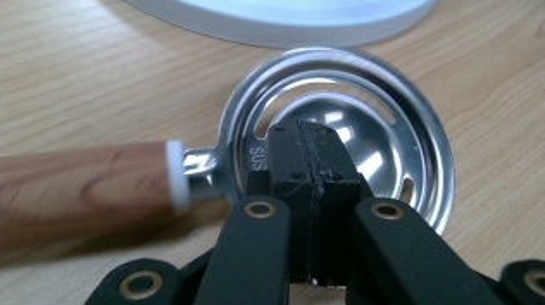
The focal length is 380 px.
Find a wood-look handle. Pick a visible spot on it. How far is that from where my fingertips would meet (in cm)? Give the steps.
Where the fingertips would meet: pixel (295, 153), depth ≈ 11.2 cm
Wood-look handle: pixel (19, 199), depth ≈ 8.7 cm
Forward = object depth − fingertip depth = 8.7 − 11.2 = -2.5 cm
Right of the fingertips ≈ -6.7 cm
Down from the fingertips ≈ 1.0 cm
Distance = √(forward² + right² + down²) = √((-2.5)² + (-6.7)² + 1.0²) = 7.2 cm
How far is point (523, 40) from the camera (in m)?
0.183
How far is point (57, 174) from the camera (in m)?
0.092
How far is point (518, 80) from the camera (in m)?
0.166
